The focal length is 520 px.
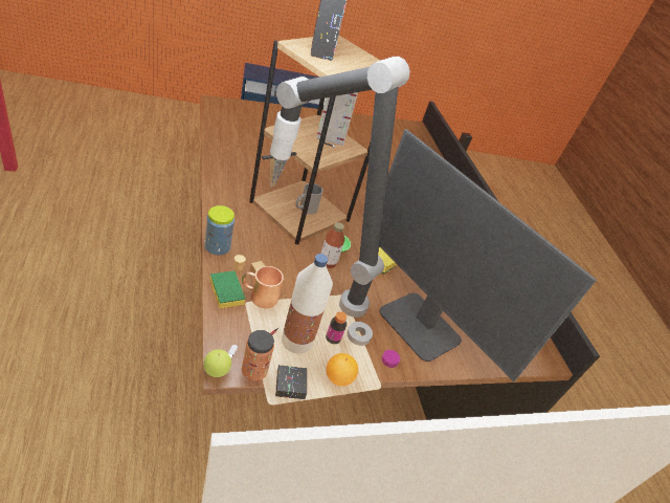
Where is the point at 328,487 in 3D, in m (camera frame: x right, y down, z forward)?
(-0.013, 0.441, 0.970)

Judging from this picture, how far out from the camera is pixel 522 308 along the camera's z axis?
123.6 centimetres

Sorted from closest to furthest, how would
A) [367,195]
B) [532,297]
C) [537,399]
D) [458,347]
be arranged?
1. [532,297]
2. [367,195]
3. [458,347]
4. [537,399]

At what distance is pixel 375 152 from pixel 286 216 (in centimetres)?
60.8

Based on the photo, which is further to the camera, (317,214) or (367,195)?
(317,214)

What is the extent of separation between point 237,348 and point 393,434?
58.8 centimetres

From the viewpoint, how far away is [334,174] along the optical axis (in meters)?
2.049

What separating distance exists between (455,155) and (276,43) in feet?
3.561

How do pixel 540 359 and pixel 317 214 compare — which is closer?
pixel 540 359

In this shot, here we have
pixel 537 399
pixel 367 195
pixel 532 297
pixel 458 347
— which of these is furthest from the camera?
pixel 537 399

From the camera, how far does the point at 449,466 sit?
39.80 inches

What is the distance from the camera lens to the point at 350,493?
1008 mm

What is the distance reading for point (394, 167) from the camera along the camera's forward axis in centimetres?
144.9

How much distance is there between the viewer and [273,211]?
1.767m

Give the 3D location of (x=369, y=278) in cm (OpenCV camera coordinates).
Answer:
(9.2, 7.2, 140.0)

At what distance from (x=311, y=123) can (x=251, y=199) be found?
0.330 metres

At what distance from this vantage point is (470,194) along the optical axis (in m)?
1.267

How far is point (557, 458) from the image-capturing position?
109.1 cm

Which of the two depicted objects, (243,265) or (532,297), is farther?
(243,265)

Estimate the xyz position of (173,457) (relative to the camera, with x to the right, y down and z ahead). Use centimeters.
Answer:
(-63.3, 80.5, 203.0)

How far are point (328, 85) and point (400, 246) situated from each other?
52.0cm

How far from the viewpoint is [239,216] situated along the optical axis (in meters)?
1.730

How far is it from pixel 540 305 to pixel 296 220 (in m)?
0.857
